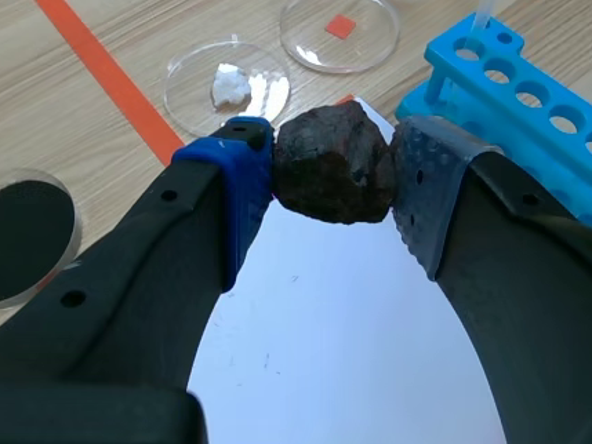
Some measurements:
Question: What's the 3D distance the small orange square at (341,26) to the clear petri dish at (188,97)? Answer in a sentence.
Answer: The Euclidean distance from the small orange square at (341,26) to the clear petri dish at (188,97) measures 5.2 inches.

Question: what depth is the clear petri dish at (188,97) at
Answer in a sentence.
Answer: Judging by eye, the clear petri dish at (188,97) is 15.4 inches from the camera.

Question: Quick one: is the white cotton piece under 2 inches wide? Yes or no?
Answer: Yes.

